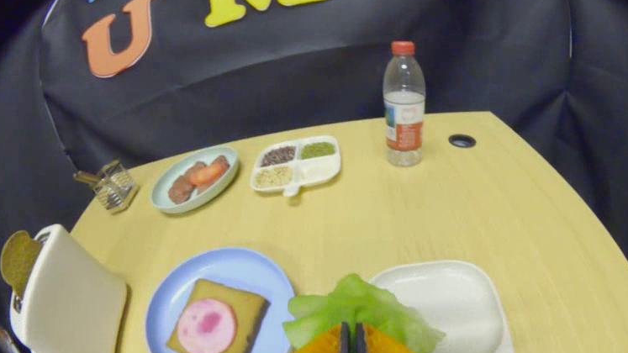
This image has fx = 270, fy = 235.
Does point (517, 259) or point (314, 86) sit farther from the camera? point (314, 86)
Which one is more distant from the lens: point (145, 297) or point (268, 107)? point (268, 107)
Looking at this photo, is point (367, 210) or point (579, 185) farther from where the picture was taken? point (579, 185)
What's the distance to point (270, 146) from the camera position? around 56.2 cm
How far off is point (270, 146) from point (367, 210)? around 28.5 cm
